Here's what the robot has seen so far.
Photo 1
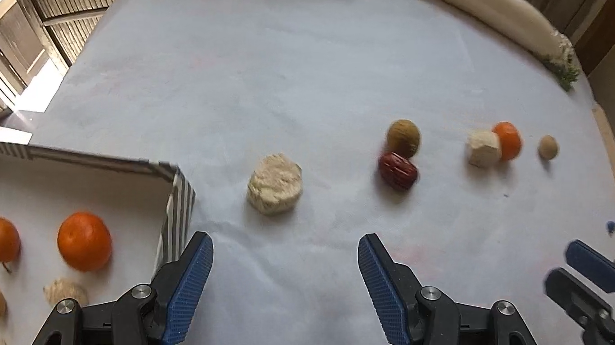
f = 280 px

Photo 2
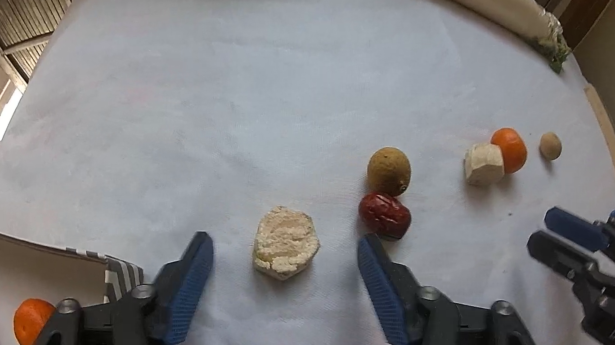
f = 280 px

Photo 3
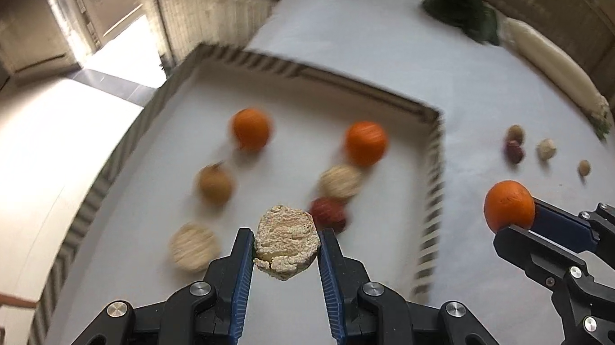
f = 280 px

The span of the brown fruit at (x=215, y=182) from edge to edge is 25 mm.
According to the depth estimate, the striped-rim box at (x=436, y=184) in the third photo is 175 mm from the camera.
